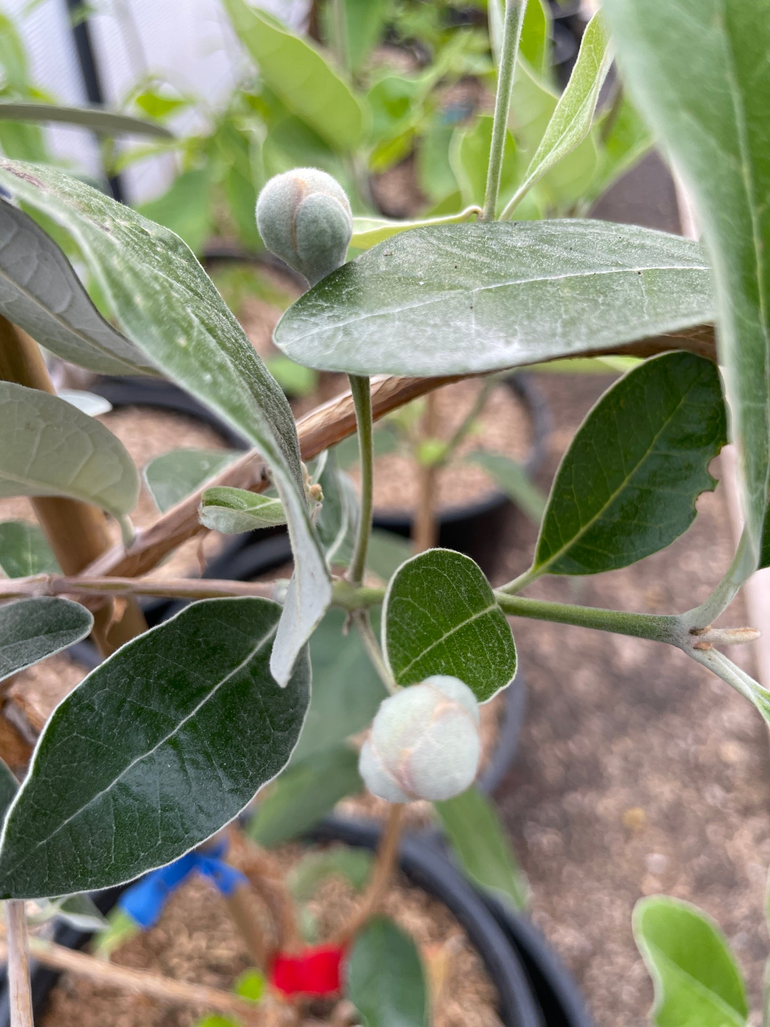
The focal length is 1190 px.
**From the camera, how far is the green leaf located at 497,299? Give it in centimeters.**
13.6 cm.

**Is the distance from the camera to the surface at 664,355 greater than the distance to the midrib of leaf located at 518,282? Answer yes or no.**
Yes.

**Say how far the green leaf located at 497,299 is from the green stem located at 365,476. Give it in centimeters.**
3.5 cm.

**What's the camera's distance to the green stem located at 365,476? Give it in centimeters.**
16.1 cm.

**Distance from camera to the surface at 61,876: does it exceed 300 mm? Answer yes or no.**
No.

